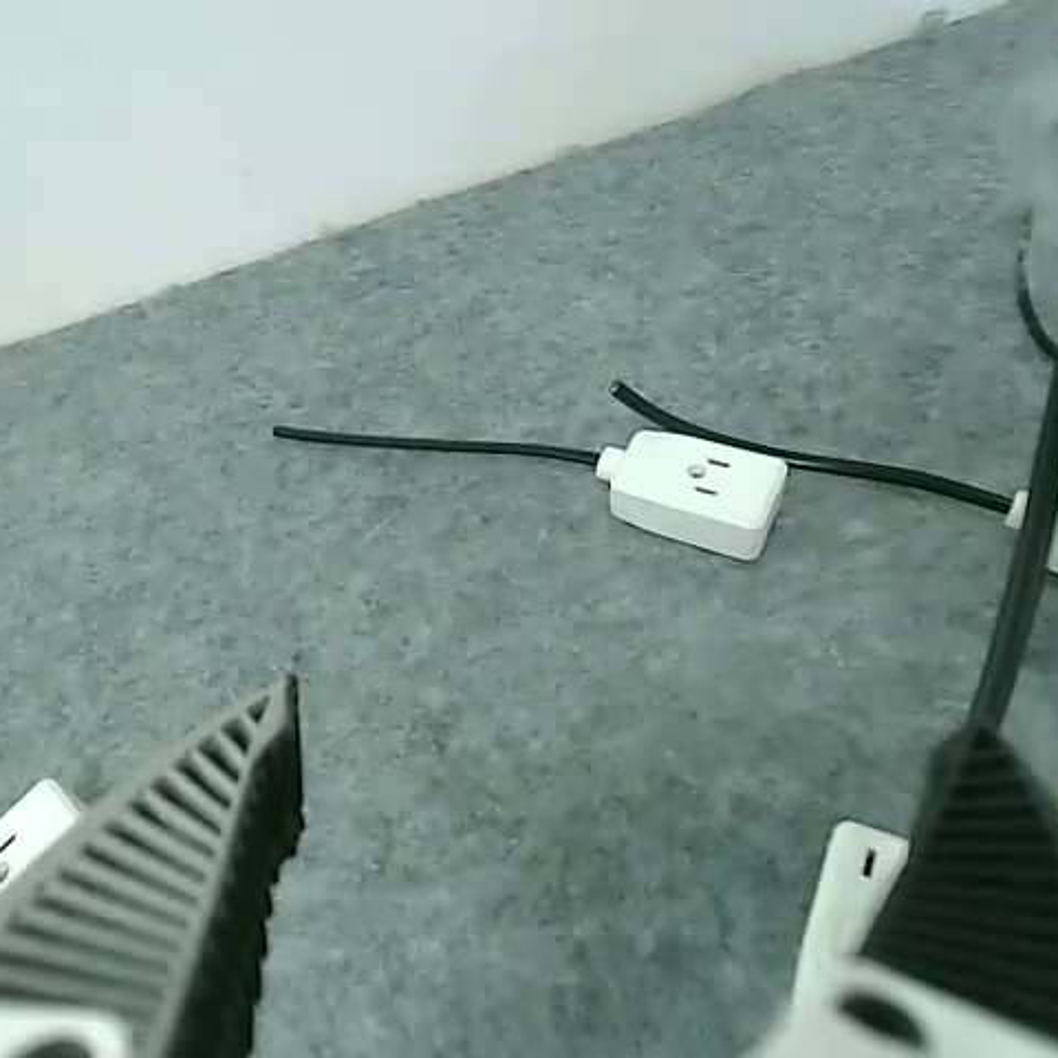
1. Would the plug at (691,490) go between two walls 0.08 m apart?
yes
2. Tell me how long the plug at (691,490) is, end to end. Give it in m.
Around 0.057 m, longest side.
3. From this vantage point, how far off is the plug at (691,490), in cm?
Estimated at 31.2 cm.
